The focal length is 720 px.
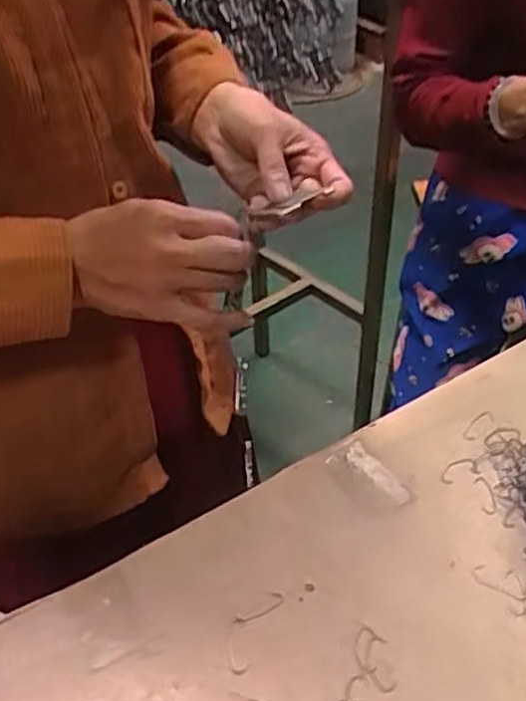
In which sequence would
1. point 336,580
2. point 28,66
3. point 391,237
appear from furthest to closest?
point 391,237 > point 336,580 > point 28,66

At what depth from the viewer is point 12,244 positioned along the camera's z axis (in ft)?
1.47

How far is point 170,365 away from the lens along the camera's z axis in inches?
26.18

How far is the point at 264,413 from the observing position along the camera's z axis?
2010 millimetres

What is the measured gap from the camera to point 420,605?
1.677 ft

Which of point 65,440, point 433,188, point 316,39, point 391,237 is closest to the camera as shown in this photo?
point 65,440

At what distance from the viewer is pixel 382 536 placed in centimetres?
56.0

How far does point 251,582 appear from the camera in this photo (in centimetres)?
53.1

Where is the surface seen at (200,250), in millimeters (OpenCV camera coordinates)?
(-38, -61, 447)

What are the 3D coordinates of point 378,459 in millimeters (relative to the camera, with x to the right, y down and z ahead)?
(102, 97, 626)

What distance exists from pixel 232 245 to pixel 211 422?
27.7 cm

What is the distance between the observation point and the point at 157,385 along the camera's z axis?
681 millimetres

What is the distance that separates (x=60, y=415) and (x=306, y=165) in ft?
0.89

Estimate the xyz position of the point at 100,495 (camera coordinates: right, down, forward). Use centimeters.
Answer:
(-14.2, 12.7, 62.6)

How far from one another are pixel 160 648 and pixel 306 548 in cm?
13.3

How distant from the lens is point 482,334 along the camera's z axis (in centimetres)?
110.2

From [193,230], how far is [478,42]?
0.74m

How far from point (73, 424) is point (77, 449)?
0.03m

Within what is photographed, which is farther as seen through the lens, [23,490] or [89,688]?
[23,490]

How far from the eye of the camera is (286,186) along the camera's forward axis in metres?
0.51

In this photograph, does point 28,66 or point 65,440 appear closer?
point 28,66

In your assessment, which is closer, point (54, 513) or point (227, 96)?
point (227, 96)

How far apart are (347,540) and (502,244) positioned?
65.4 cm
